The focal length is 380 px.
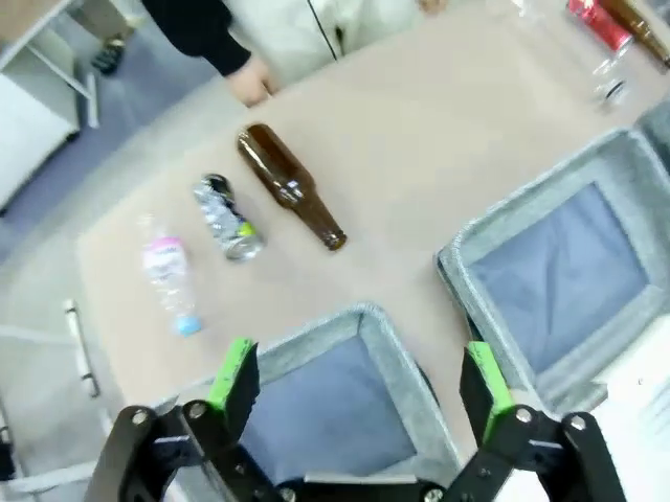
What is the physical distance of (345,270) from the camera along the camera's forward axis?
0.457 m

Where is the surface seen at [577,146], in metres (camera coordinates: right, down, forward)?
(0.335, -0.152, 0.435)

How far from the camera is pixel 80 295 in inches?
61.77

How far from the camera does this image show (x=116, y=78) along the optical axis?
189.3cm

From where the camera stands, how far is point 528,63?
18.56 inches

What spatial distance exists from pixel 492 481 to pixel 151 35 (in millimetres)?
2662

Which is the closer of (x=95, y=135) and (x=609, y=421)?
(x=609, y=421)

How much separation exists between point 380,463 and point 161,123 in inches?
72.80

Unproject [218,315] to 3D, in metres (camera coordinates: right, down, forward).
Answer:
(-0.151, 0.076, 0.474)

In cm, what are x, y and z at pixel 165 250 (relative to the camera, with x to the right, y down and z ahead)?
(-22.8, -0.8, 47.9)

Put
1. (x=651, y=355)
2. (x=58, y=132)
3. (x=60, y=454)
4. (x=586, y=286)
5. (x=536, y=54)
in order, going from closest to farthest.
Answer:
(x=651, y=355)
(x=586, y=286)
(x=536, y=54)
(x=60, y=454)
(x=58, y=132)

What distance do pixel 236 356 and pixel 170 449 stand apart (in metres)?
0.040

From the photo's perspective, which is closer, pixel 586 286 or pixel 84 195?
pixel 586 286

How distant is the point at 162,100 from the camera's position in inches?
68.65

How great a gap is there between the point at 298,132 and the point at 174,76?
170.8cm

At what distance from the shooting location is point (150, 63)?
185.1 centimetres

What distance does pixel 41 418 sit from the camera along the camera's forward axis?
145.3cm

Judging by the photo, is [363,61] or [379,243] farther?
[363,61]

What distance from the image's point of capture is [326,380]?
42.1 centimetres

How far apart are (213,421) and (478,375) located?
0.274 ft

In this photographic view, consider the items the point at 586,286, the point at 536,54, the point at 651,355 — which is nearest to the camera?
the point at 651,355

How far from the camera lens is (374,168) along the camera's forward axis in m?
0.477

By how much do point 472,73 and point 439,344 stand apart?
38.0 cm
